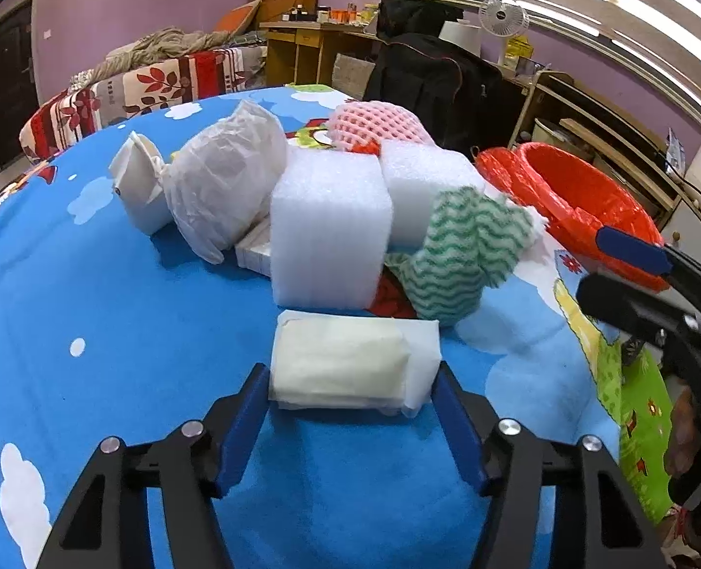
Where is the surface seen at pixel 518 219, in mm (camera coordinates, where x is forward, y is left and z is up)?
(111, -70, 28)

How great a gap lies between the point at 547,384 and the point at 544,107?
91.6 cm

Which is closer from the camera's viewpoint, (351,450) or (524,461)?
(524,461)

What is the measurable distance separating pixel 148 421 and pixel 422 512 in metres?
0.128

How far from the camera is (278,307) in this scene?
15.6 centimetres

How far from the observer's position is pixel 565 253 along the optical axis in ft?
0.756

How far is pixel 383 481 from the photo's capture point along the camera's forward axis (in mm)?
106

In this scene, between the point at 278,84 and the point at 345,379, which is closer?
the point at 345,379

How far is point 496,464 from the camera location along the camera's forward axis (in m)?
0.062

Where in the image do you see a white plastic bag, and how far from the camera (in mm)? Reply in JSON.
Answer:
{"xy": [225, 186], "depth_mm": 141}

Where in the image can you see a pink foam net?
[378, 125]

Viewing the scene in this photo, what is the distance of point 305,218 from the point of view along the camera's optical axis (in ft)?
0.402

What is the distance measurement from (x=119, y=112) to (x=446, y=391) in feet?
7.599

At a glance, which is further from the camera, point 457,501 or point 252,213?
point 252,213

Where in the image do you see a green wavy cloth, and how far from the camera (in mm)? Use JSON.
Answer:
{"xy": [461, 260], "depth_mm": 123}

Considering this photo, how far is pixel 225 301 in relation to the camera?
15.4 cm

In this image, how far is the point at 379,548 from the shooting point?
0.282ft

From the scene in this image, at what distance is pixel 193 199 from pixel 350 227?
8.4 cm

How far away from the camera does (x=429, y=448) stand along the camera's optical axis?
11.7 cm

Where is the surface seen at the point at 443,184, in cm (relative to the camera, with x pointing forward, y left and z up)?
(16.5, -5.4, 5.9)

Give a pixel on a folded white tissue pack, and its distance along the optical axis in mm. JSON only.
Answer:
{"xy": [353, 363], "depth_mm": 112}

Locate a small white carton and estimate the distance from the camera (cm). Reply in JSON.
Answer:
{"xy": [139, 191], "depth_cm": 13.7}
